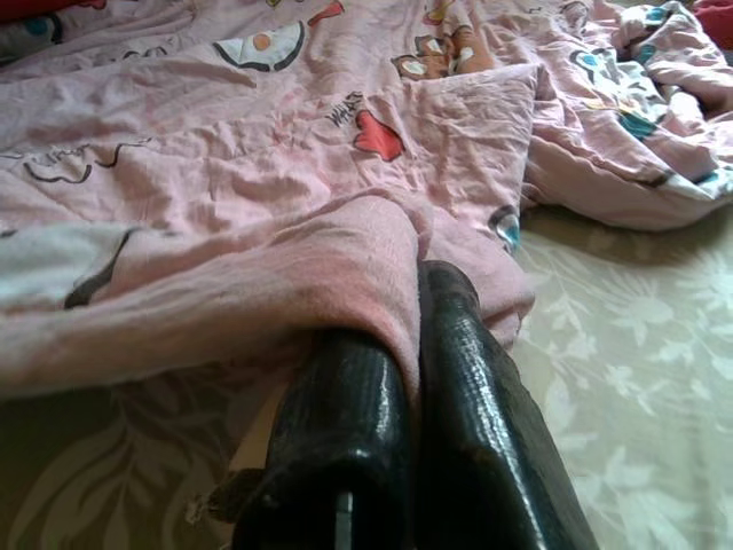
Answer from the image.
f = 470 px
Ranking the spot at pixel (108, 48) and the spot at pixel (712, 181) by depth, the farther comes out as the spot at pixel (108, 48).
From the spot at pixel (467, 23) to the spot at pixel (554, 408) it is 71.9 centimetres.
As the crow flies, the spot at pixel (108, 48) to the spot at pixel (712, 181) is 80.1 centimetres.
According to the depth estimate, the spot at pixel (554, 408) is 37.7 centimetres from the camera.
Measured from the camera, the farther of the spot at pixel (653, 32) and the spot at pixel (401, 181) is the spot at pixel (653, 32).
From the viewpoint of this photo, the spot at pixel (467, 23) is 82.6 centimetres away.
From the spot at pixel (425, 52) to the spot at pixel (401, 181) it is 41.4 centimetres.
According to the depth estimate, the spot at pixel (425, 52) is 77.7 centimetres from the camera.
